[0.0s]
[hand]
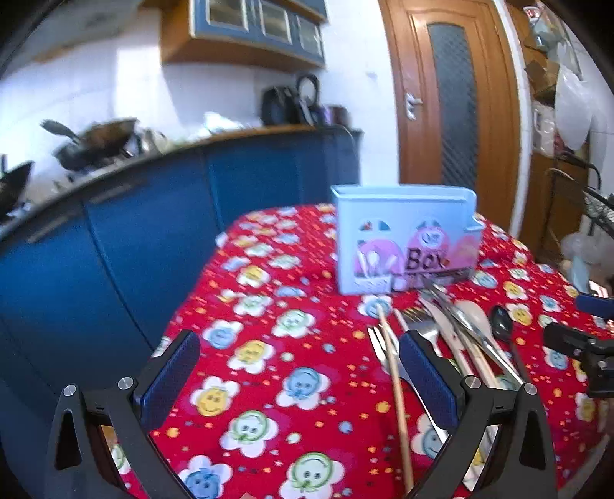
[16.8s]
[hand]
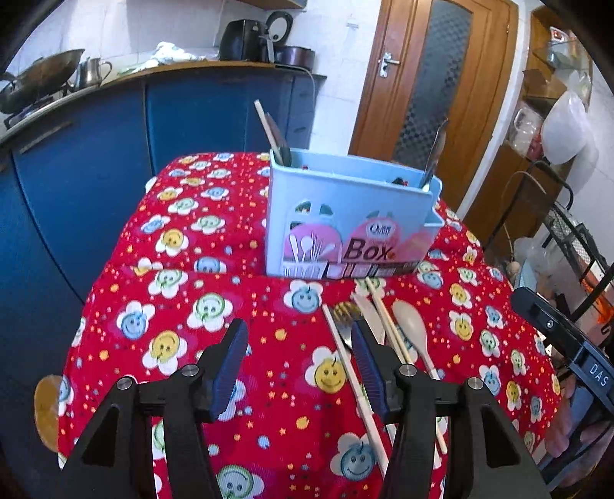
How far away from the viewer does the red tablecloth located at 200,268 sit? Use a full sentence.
The distance between the lens and the red tablecloth located at 200,268 is 238 mm.
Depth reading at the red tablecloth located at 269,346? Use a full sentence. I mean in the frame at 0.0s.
The camera sees the red tablecloth located at 269,346 at a depth of 204 mm.
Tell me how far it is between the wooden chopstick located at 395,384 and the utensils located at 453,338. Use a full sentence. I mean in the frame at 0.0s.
The Euclidean distance from the wooden chopstick located at 395,384 to the utensils located at 453,338 measures 73 mm.
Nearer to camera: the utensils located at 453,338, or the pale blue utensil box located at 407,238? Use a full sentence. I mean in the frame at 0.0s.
Measured from the camera, the closer of the utensils located at 453,338 and the pale blue utensil box located at 407,238 is the utensils.
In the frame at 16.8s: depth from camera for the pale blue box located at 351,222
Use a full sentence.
From where the picture was taken, the pale blue box located at 351,222 is about 198 mm away.
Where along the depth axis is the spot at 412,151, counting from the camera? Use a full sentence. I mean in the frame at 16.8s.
The spot at 412,151 appears at a camera distance of 1288 mm.
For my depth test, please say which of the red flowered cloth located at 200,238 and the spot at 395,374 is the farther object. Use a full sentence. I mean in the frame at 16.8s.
Of the red flowered cloth located at 200,238 and the spot at 395,374, the one with the larger depth is the red flowered cloth located at 200,238.
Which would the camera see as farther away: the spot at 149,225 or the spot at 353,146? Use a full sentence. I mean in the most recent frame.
From the camera's viewpoint, the farther of the spot at 149,225 and the spot at 353,146 is the spot at 353,146.
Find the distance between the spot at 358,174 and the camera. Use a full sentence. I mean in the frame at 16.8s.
The spot at 358,174 sits 232 mm from the camera.
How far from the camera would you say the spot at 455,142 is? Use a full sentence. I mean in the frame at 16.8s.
The spot at 455,142 sits 1113 mm from the camera.
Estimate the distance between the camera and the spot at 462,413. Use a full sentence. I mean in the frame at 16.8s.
Relative to the camera, the spot at 462,413 sits at a depth of 54 mm.
